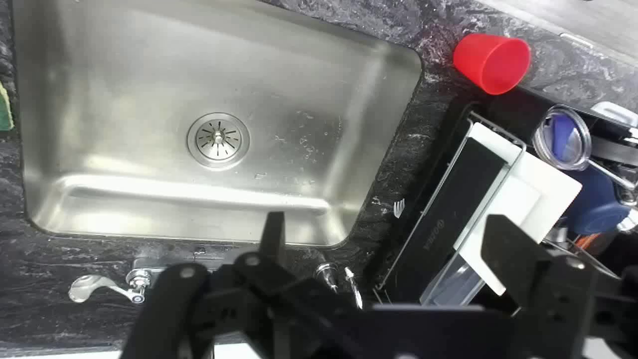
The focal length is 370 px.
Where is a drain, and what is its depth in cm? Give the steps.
Pixel: (218, 138)
Edge pixels: (187, 140), (248, 140)
Apparent span = 248 - 187 = 61 px
Actual span ≈ 11.5 cm
Distance = focal length * actual span / apparent span = 370 * 11.5 / 61 = 69.8 cm
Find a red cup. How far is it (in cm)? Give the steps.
Pixel: (492, 58)
Edge pixels: (465, 36), (521, 79)
Apparent span = sqrt((521 - 465)^2 + (79 - 36)^2) = 71 px
Actual span ≈ 10.5 cm
Distance = focal length * actual span / apparent span = 370 * 10.5 / 71 = 54.7 cm
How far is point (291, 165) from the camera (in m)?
0.778
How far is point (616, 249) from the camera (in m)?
0.794
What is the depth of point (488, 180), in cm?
55.1
